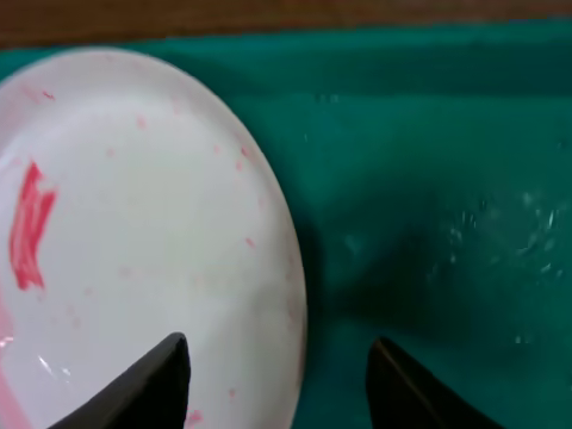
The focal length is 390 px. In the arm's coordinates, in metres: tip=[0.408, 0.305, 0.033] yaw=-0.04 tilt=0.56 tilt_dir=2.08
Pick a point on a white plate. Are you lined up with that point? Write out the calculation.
White plate: at (104, 238)
Where the gripper would land: (312, 319)
Offset right in the image ≈ -0.086 m
Offset up in the image ≈ 0.027 m
Image right, in the arm's axes = (cos(yaw), sin(yaw)) = (cos(-0.04), sin(-0.04)) = (0.999, -0.040)
Image up, in the arm's axes = (-sin(yaw), cos(yaw)) = (0.040, 0.999)
Move = offset right * image right + offset up * image up = -0.086 * (0.999, -0.040) + 0.027 * (0.040, 0.999) = (-0.085, 0.030) m
Target = tip + move = (0.408, 0.305) + (-0.085, 0.030) = (0.323, 0.335) m
Distance to move = sqrt((-0.085)^2 + 0.030^2) = 0.090 m
Lined up (within 0.02 m)? 0.090 >= 0.02, so no
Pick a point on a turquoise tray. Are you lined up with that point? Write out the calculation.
Turquoise tray: at (459, 141)
Where the gripper would land: (312, 319)
Offset right in the image ≈ 0.047 m
Offset up in the image ≈ 0.059 m
Image right, in the arm's axes = (cos(yaw), sin(yaw)) = (cos(-0.04), sin(-0.04)) = (0.999, -0.040)
Image up, in the arm's axes = (-sin(yaw), cos(yaw)) = (0.040, 0.999)
Move = offset right * image right + offset up * image up = 0.047 * (0.999, -0.040) + 0.059 * (0.040, 0.999) = (0.049, 0.057) m
Target = tip + move = (0.408, 0.305) + (0.049, 0.057) = (0.457, 0.362) m
Distance to move = sqrt(0.049^2 + 0.057^2) = 0.075 m
Lined up (within 0.02 m)? 0.075 >= 0.02, so no
